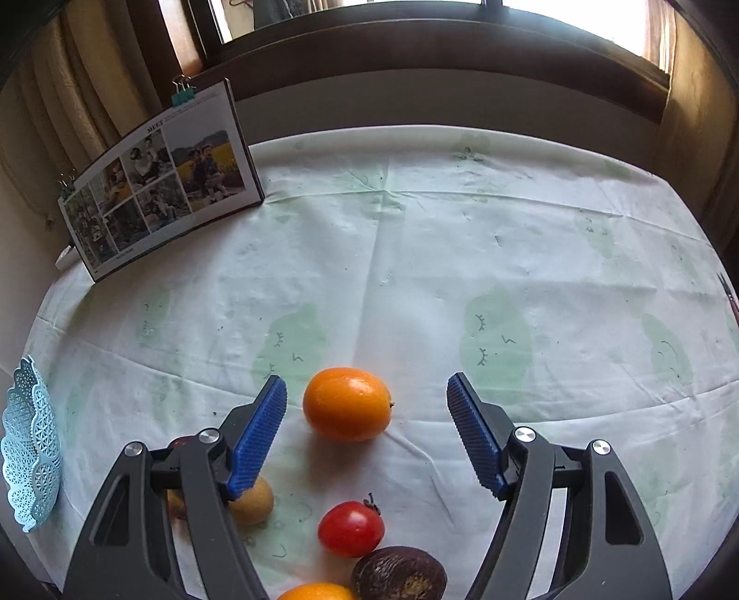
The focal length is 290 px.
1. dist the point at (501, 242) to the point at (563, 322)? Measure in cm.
7.5 centimetres
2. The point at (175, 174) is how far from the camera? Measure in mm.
226 millimetres
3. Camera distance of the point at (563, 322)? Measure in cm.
14.9 centimetres
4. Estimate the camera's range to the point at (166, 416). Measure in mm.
150 millimetres
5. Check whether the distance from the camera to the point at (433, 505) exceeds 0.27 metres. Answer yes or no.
no
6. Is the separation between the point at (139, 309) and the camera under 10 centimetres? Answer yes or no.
no
